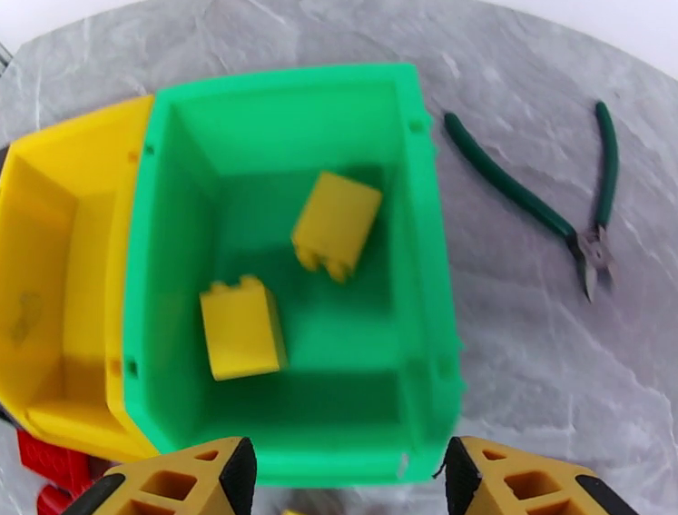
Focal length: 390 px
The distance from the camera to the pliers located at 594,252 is 0.189 meters.
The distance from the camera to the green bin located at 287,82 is 0.150 meters.
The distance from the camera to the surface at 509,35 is 0.245 meters.
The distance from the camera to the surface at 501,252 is 0.204 meters.
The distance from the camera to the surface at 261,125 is 0.177 meters.
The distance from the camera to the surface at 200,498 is 0.058 meters.
